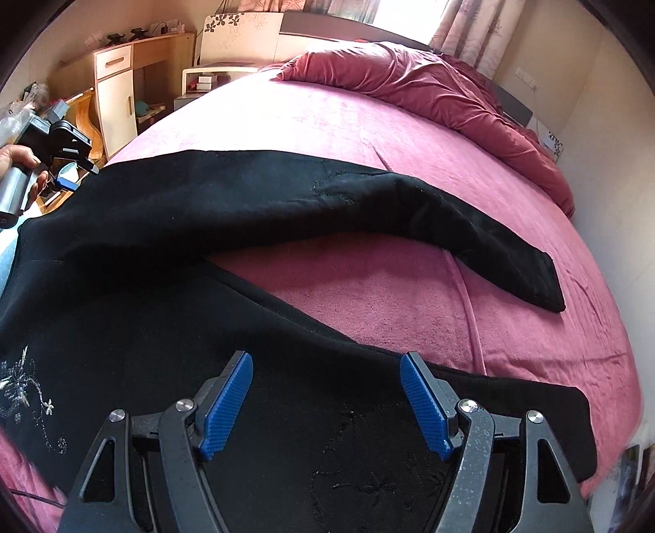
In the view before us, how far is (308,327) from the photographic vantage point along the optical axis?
174 mm

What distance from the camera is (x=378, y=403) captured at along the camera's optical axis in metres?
0.154

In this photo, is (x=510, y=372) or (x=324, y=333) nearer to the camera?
(x=324, y=333)

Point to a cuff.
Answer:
[545, 283]

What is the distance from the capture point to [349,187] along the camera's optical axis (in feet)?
0.709

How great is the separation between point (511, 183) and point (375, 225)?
71.7 cm

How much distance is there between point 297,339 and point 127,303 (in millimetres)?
132

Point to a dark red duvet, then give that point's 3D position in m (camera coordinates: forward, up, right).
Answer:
(430,86), at (0.684, 0.769, 0.405)

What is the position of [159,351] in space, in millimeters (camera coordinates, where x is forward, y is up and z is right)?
(135, -43, -109)

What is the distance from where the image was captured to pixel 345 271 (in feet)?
0.703

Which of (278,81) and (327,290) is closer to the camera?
(327,290)

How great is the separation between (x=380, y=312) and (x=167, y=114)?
6.751ft

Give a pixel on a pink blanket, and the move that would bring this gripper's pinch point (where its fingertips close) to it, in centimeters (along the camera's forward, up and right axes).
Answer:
(369,131), offset (32.9, 36.2, 9.0)

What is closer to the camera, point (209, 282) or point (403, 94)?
point (209, 282)

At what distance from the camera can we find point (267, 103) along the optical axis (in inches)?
18.32

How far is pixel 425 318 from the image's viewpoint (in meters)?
0.206

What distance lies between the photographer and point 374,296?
8.15 inches

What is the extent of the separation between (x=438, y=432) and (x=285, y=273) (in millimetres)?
160

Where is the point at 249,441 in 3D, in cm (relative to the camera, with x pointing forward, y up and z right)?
(12.3, -9.2, -4.5)

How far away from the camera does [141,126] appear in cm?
103.8
